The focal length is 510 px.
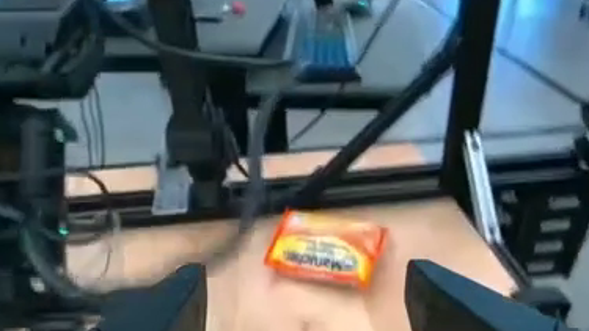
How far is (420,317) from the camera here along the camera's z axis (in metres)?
0.10

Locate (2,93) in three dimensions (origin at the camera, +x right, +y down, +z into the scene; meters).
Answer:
(-0.173, -0.043, 0.290)

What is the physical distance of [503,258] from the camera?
647mm

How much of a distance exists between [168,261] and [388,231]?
28.6 centimetres

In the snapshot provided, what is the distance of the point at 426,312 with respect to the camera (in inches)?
3.80

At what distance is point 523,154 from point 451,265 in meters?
0.30

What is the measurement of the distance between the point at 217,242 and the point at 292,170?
215 millimetres

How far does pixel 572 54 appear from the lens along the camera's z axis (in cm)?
369.7

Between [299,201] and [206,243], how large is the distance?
5.88 inches

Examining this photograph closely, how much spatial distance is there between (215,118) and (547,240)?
1.813 feet

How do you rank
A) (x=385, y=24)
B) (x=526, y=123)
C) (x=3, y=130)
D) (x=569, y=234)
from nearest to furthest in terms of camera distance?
(x=3, y=130) < (x=569, y=234) < (x=385, y=24) < (x=526, y=123)

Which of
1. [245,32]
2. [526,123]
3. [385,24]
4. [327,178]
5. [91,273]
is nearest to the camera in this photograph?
[91,273]

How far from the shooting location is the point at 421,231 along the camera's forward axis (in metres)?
0.70

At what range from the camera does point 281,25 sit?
119.3cm

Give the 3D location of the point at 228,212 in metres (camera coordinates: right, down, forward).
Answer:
(-0.096, 0.068, 0.723)

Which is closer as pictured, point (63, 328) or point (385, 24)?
point (63, 328)

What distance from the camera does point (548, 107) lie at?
118.05 inches

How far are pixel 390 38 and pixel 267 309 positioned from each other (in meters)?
0.84

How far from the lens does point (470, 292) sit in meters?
0.09

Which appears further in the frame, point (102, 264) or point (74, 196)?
point (74, 196)

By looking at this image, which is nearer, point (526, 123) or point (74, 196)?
point (74, 196)

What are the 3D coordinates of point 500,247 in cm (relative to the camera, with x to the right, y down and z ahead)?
(26.1, 10.5, 66.6)

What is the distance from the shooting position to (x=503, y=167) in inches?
31.92
